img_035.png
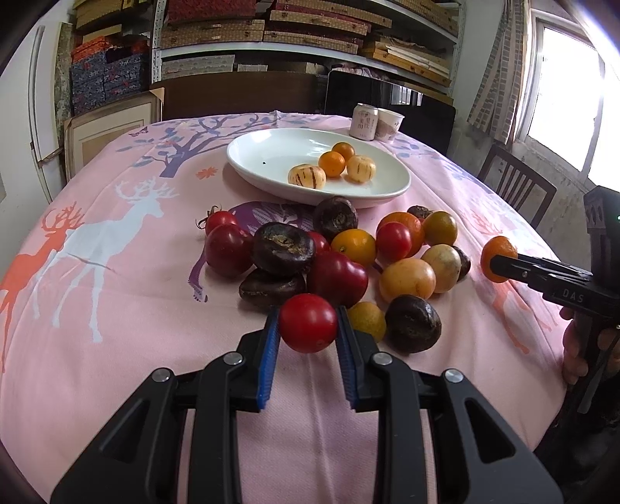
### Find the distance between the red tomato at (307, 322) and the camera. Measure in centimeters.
10.5 cm from the camera.

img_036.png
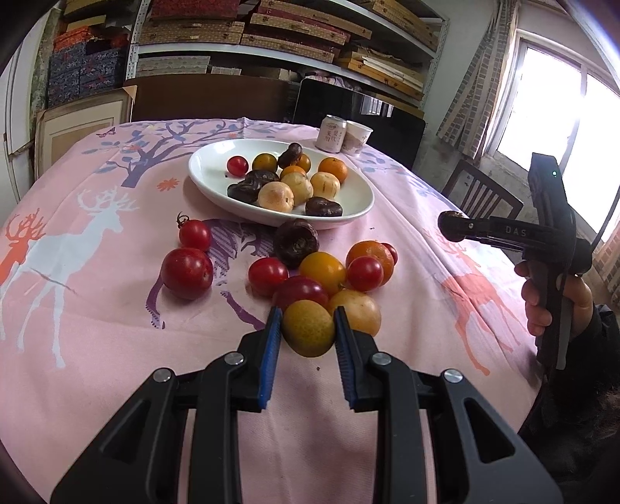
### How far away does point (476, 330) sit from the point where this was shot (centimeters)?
Somewhere near 20.0 cm.

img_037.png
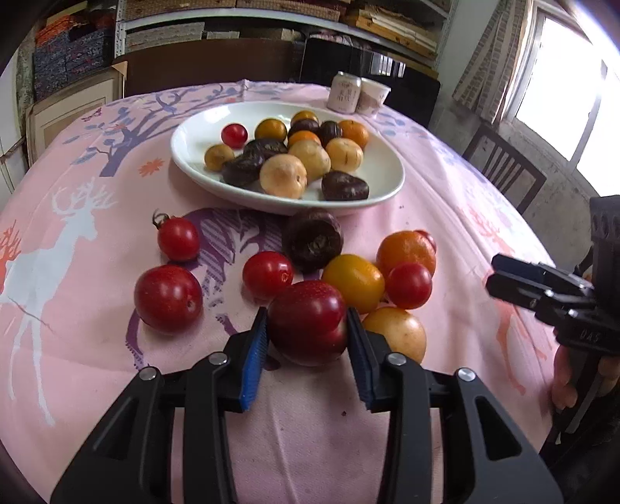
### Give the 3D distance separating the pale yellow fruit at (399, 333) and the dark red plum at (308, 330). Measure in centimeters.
They're about 5.3 cm apart.

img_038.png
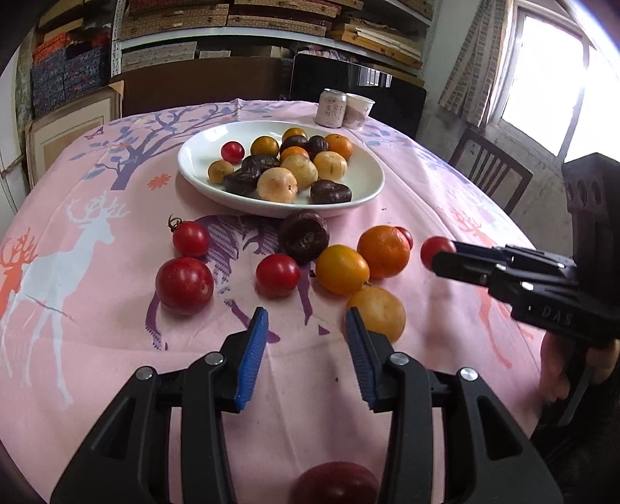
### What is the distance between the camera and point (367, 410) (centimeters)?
About 12.1 cm.

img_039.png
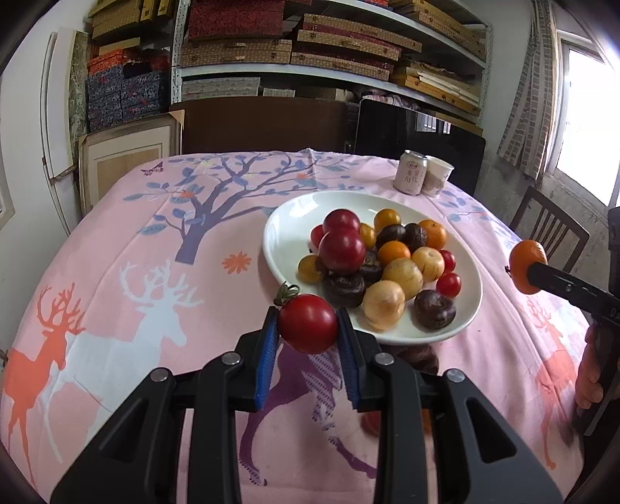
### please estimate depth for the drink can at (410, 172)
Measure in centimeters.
I'd estimate 45.5 cm.

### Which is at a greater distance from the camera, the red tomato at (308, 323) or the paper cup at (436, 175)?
The paper cup lies farther out.

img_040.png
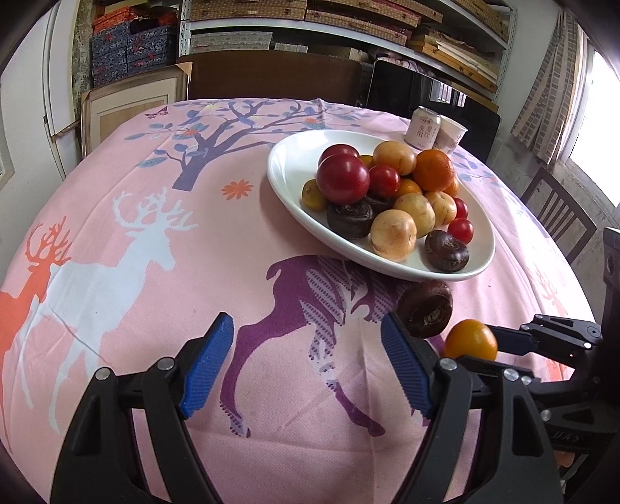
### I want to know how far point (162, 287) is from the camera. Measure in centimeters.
The depth is 14.4 cm.

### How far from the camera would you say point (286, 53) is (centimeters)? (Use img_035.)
96.2 cm from the camera.

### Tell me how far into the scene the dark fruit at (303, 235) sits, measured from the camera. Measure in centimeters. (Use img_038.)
I'd estimate 18.4 cm.

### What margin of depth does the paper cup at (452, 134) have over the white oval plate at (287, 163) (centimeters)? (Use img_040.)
Around 16.0 cm, I think.

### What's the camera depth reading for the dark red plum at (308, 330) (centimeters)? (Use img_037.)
The dark red plum at (308, 330) sits about 9.9 cm away.

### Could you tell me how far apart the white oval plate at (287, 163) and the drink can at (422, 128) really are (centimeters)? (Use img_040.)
35.0 cm

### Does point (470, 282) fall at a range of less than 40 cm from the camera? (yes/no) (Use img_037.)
yes

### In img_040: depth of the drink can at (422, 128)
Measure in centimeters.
Maybe 40.1 cm.

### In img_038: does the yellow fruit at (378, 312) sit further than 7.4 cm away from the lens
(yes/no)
yes

